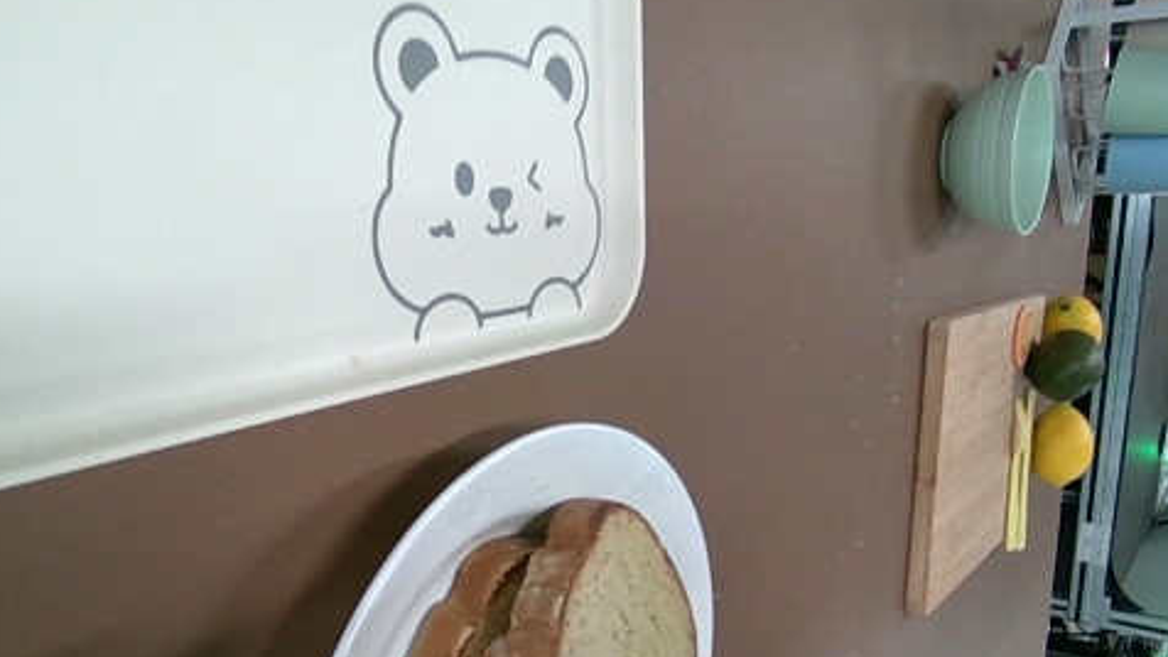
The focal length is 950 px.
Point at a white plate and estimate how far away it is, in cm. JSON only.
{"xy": [555, 464], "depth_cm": 32.2}
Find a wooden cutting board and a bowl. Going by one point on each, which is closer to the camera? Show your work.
Wooden cutting board: at (968, 376), depth ≈ 76.9 cm
Bowl: at (997, 150), depth ≈ 66.0 cm
Depths: 66.0 < 76.9
Answer: bowl
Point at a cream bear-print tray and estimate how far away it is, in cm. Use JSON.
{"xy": [168, 133], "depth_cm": 22.6}
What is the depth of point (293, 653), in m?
0.28
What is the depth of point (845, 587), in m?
0.64
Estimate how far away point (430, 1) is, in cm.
28.6
